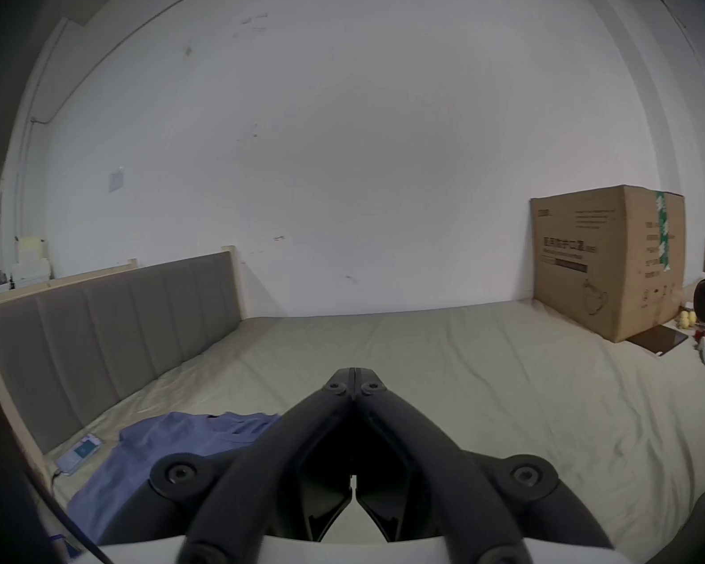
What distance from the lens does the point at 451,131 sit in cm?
97.5

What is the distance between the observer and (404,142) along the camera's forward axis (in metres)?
1.016

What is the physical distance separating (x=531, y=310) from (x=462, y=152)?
783 millimetres

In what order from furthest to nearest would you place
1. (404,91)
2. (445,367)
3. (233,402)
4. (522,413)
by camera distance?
(404,91), (445,367), (233,402), (522,413)

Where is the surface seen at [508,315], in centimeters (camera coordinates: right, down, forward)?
(64.7, 15.0, 91.9)

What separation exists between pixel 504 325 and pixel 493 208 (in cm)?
55.5

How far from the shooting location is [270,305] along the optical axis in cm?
125.1

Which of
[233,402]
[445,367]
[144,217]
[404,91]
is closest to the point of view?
[233,402]

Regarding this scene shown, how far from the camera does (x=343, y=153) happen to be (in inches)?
41.60

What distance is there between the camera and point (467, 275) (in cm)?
111.3

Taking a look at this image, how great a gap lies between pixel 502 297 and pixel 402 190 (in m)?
0.717

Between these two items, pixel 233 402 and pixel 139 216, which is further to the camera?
pixel 139 216

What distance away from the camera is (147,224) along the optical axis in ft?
4.026

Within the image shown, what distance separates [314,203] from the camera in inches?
44.17

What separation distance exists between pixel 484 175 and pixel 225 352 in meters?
1.335

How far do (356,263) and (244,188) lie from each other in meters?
0.684

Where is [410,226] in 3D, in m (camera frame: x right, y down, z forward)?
(0.262, -0.248, 1.097)

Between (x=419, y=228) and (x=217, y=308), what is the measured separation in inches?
38.23

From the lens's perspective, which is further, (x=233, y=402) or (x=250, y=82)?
(x=250, y=82)

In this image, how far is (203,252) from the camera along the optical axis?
1.227m

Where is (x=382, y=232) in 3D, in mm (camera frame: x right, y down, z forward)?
(134, -222, 1117)

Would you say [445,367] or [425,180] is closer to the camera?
[445,367]

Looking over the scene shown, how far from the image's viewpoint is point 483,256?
1.087m
